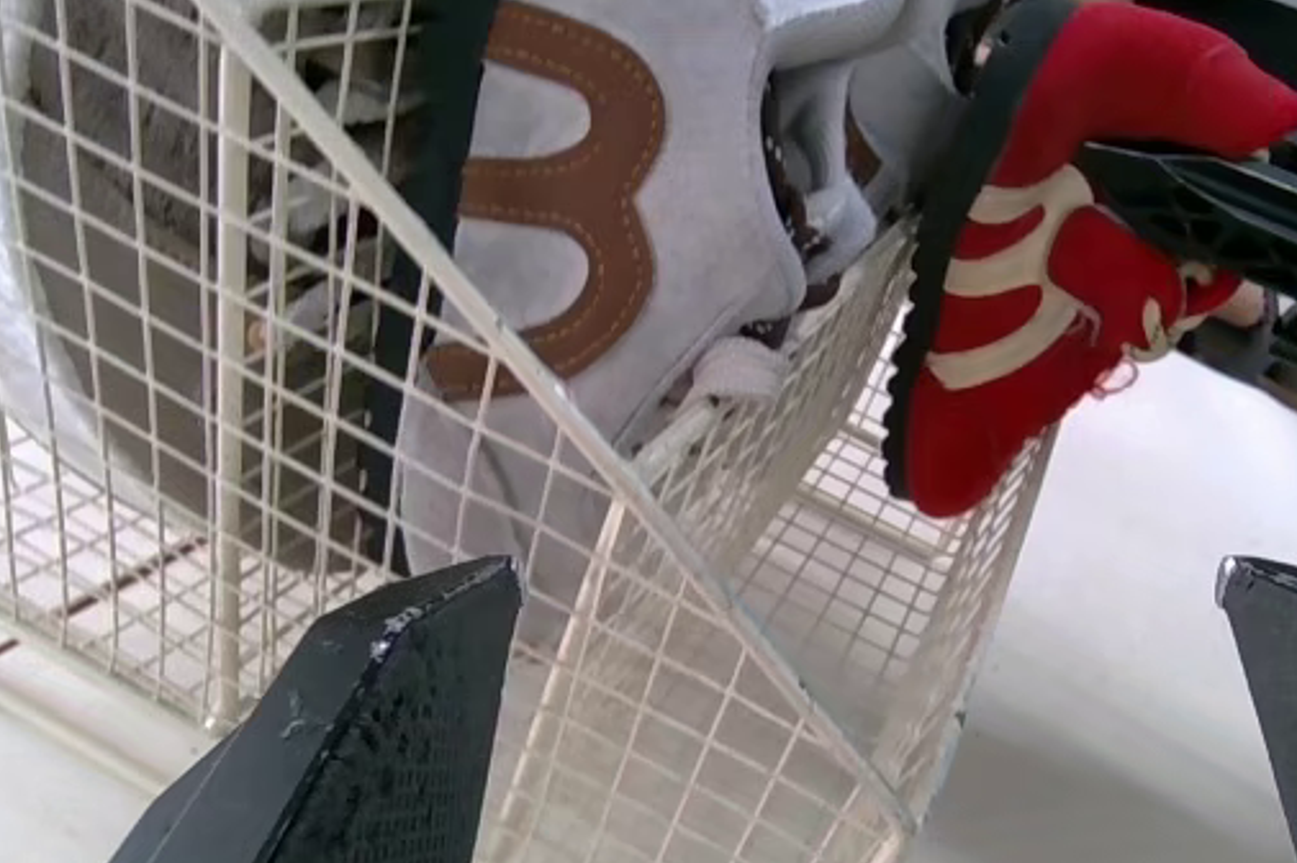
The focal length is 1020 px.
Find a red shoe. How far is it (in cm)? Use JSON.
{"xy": [1036, 291], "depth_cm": 26.0}
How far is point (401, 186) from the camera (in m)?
0.17
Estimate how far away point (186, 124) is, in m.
0.15
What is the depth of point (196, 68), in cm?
14.5
